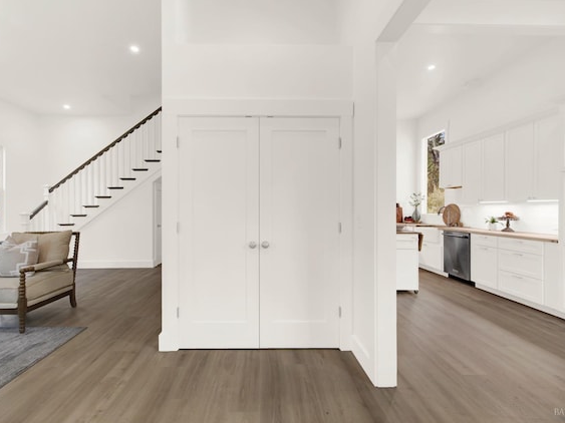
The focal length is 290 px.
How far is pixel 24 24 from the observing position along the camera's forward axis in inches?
154

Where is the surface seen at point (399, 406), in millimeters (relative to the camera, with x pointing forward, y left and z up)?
(1955, -762, -1277)

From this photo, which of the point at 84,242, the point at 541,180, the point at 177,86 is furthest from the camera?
the point at 84,242

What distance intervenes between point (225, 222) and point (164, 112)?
1.14 m

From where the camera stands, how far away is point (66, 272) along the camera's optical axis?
3643 millimetres

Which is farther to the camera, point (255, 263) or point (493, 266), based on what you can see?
point (493, 266)

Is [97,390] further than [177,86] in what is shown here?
No

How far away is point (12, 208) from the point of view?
252 inches

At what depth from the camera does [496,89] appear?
5202 mm

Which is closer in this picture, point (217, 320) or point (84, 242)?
point (217, 320)

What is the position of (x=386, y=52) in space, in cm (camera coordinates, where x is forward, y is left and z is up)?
(222, -77, 118)

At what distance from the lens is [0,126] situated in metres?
6.06

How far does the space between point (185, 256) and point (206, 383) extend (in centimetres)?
104

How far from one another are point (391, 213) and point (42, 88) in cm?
720

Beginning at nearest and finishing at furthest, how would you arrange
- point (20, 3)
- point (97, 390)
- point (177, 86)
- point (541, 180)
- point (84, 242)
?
point (97, 390) < point (177, 86) < point (20, 3) < point (541, 180) < point (84, 242)

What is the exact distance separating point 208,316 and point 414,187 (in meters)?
6.51

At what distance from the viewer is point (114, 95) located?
636cm

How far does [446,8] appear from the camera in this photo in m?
2.91

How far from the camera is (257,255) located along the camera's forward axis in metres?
2.69

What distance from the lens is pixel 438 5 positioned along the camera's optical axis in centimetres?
287

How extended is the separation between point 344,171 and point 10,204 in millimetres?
7640

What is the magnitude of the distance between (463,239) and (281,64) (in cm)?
437

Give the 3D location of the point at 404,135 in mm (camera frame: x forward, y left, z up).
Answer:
(7570, -3065, 1906)
